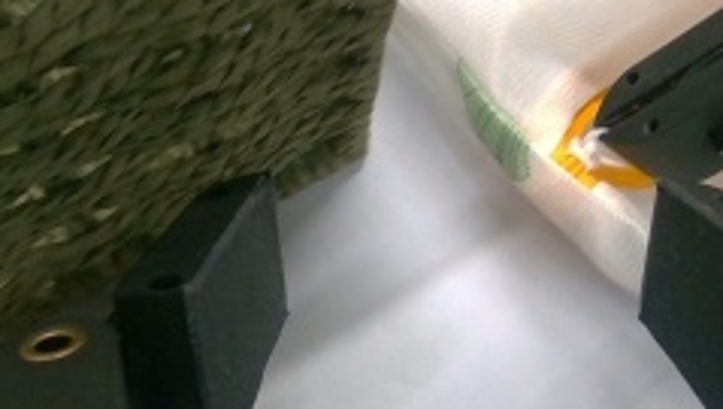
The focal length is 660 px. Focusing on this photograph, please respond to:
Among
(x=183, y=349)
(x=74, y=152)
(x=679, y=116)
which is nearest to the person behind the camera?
(x=183, y=349)

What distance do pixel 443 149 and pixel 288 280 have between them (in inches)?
1.91

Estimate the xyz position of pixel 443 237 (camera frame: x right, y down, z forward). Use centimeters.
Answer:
(1.8, 0.7, 14.5)

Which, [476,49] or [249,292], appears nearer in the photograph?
[249,292]

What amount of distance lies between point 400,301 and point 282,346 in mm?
26

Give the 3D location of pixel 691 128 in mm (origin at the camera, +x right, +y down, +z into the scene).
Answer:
(63, -15, 122)

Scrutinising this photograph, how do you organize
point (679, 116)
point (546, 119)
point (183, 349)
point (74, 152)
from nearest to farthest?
point (183, 349), point (74, 152), point (679, 116), point (546, 119)

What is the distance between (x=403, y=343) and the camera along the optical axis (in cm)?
13.3

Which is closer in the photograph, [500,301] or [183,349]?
[183,349]

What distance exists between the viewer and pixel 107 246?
0.122m

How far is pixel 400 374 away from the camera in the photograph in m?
0.130

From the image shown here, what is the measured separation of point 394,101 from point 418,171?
2.0 cm

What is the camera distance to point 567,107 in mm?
150

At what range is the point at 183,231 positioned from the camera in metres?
0.089

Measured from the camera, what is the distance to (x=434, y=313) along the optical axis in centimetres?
13.7

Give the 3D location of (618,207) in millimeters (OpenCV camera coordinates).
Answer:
(49, 1, 121)

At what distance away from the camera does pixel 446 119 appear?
6.32 inches

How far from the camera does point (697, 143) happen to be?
122 mm

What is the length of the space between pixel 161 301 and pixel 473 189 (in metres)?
0.092

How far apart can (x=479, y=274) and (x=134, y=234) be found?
0.070 m

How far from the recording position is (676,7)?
0.150 meters

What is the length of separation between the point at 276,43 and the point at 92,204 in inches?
1.56
